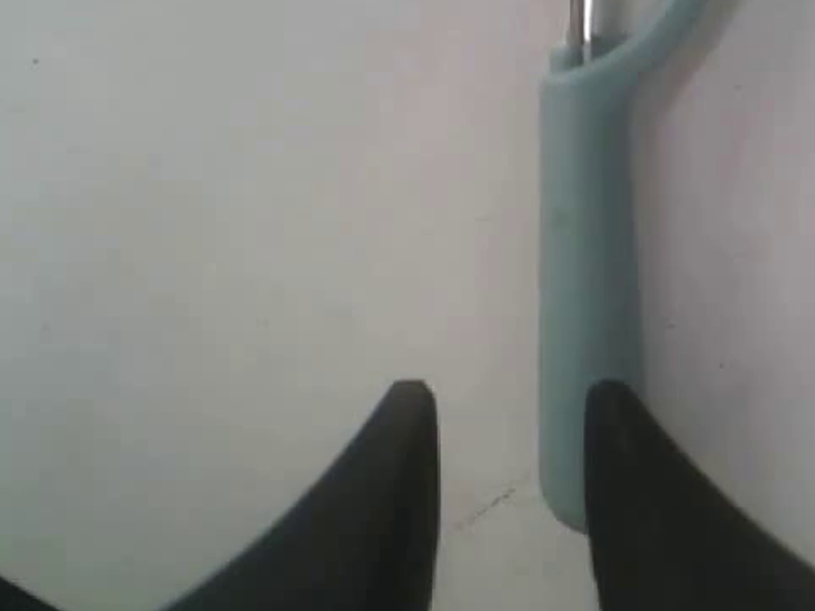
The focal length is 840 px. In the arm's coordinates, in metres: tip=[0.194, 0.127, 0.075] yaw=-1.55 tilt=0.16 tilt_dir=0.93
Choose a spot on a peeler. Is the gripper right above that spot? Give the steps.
Peeler: at (587, 257)
Where the gripper would land: (538, 343)
Gap right in the image ≈ 0.010 m
Gap up in the image ≈ 0.020 m
Image right, in the arm's axes = (cos(yaw), sin(yaw)) = (cos(-1.55), sin(-1.55)) = (0.021, -1.000)
Image up, in the arm's axes = (-sin(yaw), cos(yaw)) = (1.000, 0.021)
Move = gap right * image right + gap up * image up = 0.010 * (0.021, -1.000) + 0.020 * (1.000, 0.021) = (0.020, -0.010) m
Target = tip + move = (0.194, 0.127) + (0.020, -0.010) = (0.214, 0.117) m
Distance to move = sqrt(0.020^2 + (-0.010)^2) = 0.022 m
Lined up (within 0.02 m)? 0.022 >= 0.02, so no
